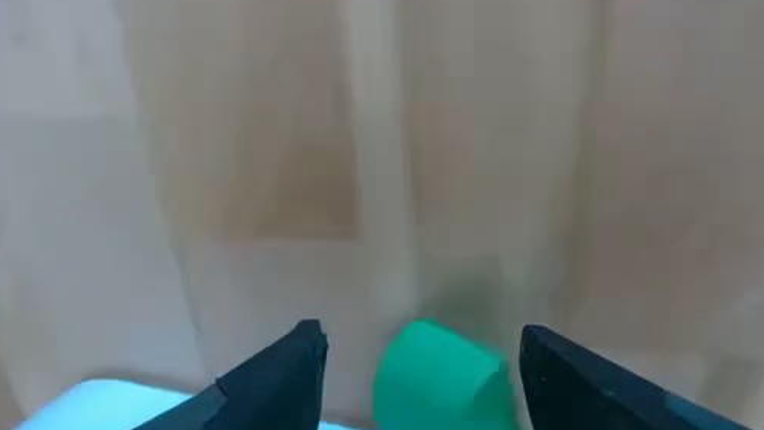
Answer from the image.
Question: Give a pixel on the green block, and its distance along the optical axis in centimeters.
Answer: (445, 416), 10.6 cm

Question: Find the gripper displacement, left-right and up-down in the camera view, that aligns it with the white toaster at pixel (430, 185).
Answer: No white toaster in view, so I can't say.

